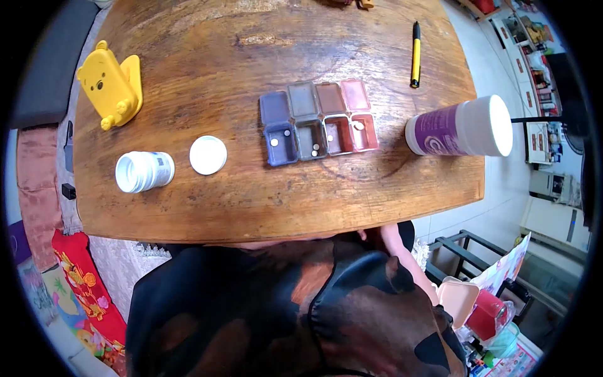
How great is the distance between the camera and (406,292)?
0.711ft

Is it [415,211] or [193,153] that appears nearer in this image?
[193,153]

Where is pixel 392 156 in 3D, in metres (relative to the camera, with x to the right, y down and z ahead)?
(0.107, -0.032, 0.210)

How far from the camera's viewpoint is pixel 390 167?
21.1 cm

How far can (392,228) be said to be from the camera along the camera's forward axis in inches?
13.74

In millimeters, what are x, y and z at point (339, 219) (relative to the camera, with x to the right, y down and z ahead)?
(43, 41, 212)

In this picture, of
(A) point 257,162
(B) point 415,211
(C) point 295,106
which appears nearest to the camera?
(C) point 295,106

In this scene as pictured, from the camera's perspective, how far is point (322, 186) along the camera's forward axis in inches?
8.14

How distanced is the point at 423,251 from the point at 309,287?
1.993 ft

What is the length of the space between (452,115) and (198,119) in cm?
25.8

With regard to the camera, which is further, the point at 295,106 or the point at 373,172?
the point at 373,172

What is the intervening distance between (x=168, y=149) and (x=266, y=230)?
15.0 centimetres

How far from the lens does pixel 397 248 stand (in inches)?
13.33

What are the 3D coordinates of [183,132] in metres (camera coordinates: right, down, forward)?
(-0.134, -0.057, 0.185)

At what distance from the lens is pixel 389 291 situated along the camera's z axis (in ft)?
0.709

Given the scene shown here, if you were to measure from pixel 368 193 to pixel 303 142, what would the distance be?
93 mm

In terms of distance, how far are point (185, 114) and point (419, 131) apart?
0.864 ft

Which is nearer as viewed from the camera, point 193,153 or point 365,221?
point 193,153

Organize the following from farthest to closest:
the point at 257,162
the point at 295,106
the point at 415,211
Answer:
1. the point at 415,211
2. the point at 257,162
3. the point at 295,106

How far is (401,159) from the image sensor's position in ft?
0.694

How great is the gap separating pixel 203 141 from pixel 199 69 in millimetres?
93

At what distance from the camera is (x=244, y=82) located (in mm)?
186

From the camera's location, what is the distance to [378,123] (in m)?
0.202
